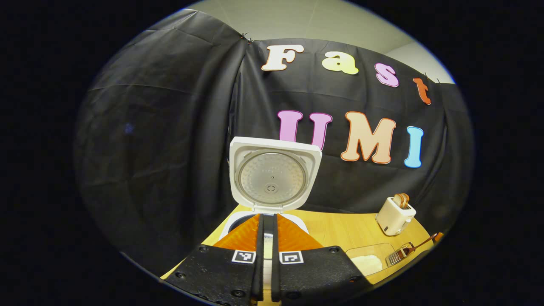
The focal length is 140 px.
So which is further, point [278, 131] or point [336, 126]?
point [278, 131]
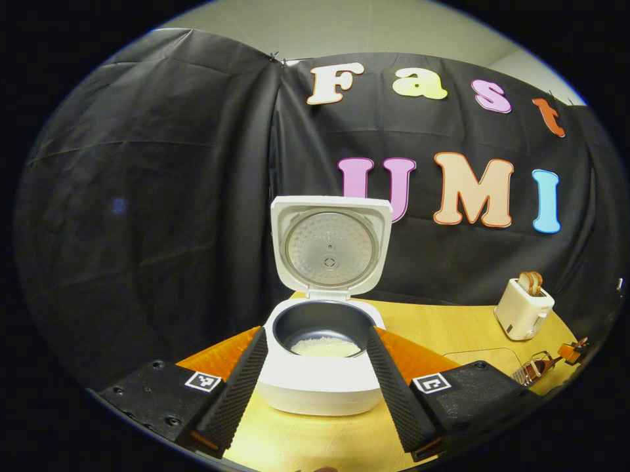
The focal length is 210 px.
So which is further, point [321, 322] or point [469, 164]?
point [469, 164]
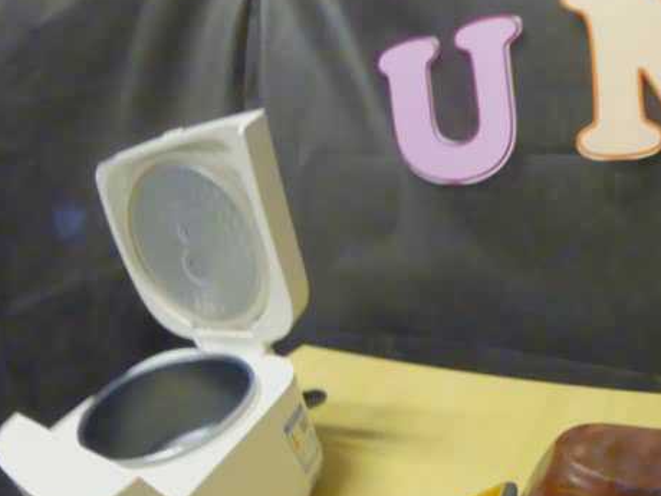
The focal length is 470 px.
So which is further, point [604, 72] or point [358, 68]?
point [358, 68]
